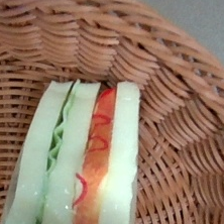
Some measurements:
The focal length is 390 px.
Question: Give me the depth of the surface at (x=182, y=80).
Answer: The camera sees the surface at (x=182, y=80) at a depth of 18.2 cm.

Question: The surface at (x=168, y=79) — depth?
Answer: In this image, the depth of the surface at (x=168, y=79) is roughly 18.6 cm.

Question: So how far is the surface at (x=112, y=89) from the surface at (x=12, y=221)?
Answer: The actual distance between the surface at (x=112, y=89) and the surface at (x=12, y=221) is close to 8.4 cm.

